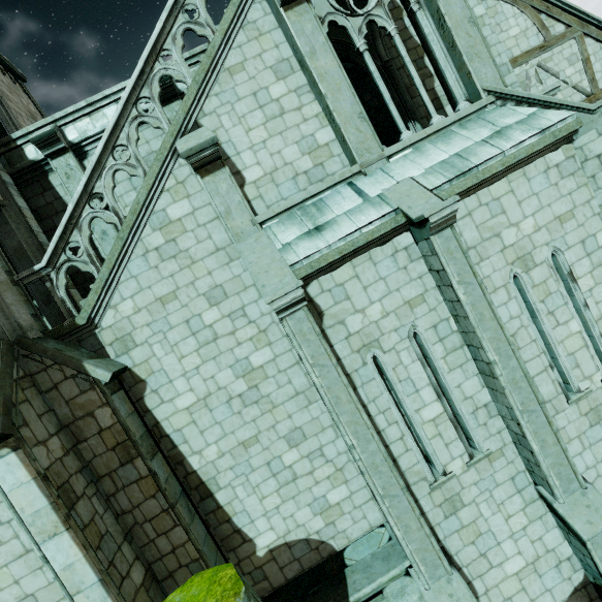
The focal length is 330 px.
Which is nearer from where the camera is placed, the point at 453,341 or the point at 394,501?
the point at 394,501

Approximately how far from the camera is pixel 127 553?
19.8ft

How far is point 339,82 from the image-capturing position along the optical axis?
7.04 metres

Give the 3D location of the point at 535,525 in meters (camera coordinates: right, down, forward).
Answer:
(4.89, 4.68, 6.84)

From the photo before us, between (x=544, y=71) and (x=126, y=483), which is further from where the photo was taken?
(x=544, y=71)

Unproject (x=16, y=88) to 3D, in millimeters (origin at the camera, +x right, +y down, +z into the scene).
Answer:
(-11314, -8427, 13186)

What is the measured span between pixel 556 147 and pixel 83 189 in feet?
31.9

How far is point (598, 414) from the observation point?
7.10 meters

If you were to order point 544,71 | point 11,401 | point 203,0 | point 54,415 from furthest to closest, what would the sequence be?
point 544,71 → point 203,0 → point 54,415 → point 11,401

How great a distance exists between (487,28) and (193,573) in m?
16.7

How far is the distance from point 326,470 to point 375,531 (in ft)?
6.84

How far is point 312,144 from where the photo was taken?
24.3ft

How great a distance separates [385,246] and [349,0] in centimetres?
570

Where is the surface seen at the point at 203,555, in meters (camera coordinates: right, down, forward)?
(-1.94, 5.10, 6.51)

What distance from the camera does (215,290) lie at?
7.21 meters

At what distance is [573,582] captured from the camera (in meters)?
6.77

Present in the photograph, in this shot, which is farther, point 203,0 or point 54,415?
point 203,0

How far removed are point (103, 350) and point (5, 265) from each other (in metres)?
2.69

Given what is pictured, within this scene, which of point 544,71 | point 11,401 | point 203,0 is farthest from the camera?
point 544,71

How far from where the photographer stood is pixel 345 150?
24.1 ft

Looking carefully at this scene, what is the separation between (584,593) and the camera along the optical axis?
6780 mm

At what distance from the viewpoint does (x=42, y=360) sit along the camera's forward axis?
244 inches

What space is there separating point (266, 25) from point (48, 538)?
34.8ft
